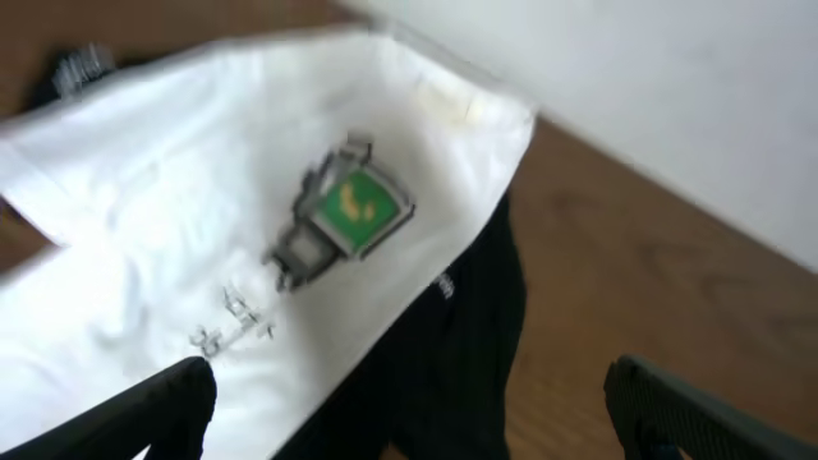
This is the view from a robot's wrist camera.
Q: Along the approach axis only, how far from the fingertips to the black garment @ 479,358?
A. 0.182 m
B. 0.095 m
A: A
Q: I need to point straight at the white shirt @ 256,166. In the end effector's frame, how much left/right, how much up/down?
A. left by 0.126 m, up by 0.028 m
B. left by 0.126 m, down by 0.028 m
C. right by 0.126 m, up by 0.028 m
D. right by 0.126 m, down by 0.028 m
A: B
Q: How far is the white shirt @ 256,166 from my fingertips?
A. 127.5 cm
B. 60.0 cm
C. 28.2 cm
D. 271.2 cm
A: C
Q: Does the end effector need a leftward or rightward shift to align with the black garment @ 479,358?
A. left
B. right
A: B
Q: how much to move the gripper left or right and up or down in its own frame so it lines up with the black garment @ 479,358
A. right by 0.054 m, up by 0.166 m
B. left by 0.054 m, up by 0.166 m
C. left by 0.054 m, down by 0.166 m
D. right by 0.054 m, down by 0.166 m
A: D
